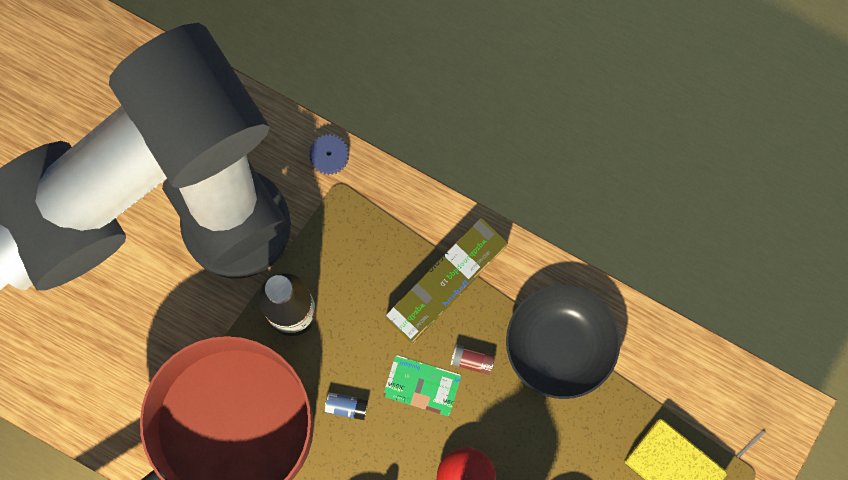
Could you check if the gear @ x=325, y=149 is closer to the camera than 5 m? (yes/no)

yes

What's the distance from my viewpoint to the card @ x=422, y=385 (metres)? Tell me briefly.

Around 2.13 m.

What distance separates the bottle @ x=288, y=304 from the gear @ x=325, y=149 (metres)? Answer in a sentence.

It's about 0.28 m.

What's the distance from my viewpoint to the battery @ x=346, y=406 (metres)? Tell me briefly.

Roughly 2.10 m from the viewpoint.

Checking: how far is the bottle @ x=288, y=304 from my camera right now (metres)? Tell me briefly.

Approximately 1.95 m.

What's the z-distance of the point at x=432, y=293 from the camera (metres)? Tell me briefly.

Looks like 2.11 m.

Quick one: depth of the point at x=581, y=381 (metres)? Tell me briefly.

2.12 m or so.

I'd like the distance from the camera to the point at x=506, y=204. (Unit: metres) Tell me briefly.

2.92 m from the camera.

